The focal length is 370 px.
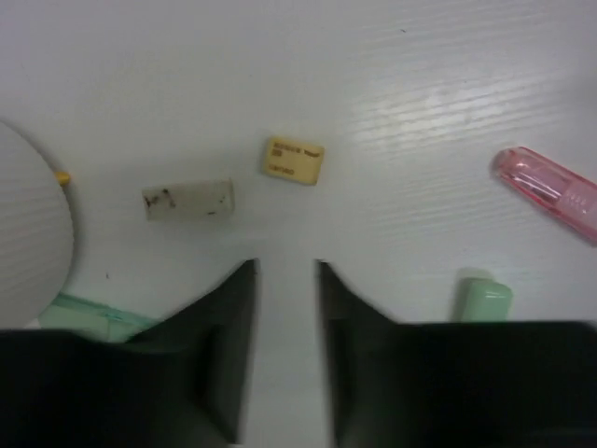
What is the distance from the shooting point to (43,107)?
0.223 m

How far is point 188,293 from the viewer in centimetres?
24.0

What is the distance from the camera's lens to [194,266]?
23.6cm

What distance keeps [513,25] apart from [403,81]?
0.065m

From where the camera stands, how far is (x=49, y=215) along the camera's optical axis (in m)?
0.202

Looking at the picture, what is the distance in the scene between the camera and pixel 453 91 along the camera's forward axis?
0.675 feet

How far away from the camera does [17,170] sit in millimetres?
187

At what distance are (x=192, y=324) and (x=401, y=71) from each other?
0.183 m

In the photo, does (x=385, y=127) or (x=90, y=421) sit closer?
(x=90, y=421)

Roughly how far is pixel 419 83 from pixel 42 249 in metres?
0.227

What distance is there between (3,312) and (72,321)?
0.251ft

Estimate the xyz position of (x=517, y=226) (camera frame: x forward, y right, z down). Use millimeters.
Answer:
(217, 129, 1)

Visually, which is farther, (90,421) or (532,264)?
(532,264)

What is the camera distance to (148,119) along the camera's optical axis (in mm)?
221

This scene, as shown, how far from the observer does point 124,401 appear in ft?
0.145

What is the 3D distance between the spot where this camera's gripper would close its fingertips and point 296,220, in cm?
8.0

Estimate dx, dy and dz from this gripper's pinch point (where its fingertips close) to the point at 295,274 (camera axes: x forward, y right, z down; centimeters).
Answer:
(8.3, 0.3, 1.3)

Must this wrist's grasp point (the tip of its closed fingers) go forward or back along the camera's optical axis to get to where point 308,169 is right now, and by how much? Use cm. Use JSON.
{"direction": "forward", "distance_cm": 6.0}

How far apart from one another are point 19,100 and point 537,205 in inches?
12.62

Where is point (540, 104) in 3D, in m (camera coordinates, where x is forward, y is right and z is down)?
(0.203, 0.134, -0.068)

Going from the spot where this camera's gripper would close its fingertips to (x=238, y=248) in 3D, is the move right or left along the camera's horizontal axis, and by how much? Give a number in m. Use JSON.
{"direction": "left", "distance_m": 0.034}

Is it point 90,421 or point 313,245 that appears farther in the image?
point 313,245

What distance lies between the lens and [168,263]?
23.7 centimetres

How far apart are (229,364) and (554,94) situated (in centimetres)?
22.2

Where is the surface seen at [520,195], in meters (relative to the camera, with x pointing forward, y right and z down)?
(0.213, 0.128, -0.017)
